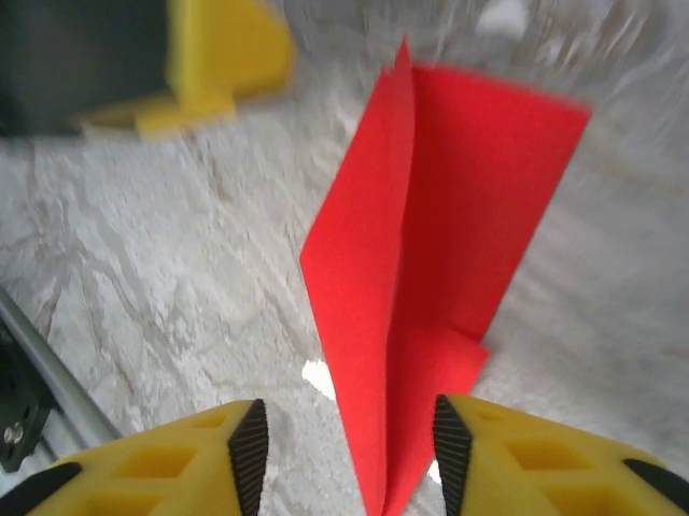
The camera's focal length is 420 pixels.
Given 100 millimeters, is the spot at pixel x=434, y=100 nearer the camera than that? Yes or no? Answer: no
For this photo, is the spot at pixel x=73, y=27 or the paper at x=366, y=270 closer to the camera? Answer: the spot at pixel x=73, y=27
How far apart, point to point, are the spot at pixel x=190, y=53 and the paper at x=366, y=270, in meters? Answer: 0.12 meters
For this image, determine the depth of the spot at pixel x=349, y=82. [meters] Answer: 0.21 meters
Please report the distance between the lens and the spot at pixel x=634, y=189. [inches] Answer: 6 inches
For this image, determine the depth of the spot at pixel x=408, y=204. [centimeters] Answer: 18 centimeters
